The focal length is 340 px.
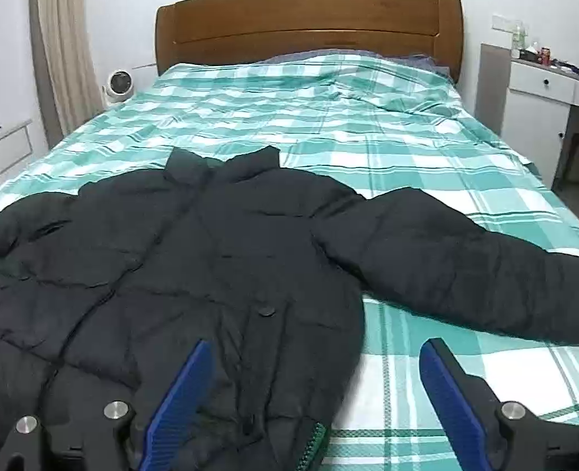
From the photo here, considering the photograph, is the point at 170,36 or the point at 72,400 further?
the point at 170,36

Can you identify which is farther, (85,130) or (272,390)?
(85,130)

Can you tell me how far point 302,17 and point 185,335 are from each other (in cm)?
188.3

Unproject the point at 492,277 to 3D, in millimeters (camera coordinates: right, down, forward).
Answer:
(228, 46, 336)

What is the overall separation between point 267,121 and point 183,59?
125.8cm

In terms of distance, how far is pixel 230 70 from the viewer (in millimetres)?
1539

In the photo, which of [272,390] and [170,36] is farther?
[170,36]

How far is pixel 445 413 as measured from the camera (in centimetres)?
8.3

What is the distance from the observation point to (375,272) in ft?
1.172

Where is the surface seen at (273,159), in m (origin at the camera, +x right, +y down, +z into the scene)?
(-0.031, -0.141, 0.625)

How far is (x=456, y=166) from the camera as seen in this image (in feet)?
2.223

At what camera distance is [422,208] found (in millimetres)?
445

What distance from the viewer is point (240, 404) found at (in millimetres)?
230

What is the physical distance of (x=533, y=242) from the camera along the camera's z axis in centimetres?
43.7

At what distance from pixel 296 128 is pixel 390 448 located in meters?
0.835

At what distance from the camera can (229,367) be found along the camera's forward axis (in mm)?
270

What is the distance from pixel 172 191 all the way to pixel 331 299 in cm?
34.0

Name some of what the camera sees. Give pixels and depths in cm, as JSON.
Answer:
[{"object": "jacket", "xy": [210, 275], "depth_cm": 37.5}]
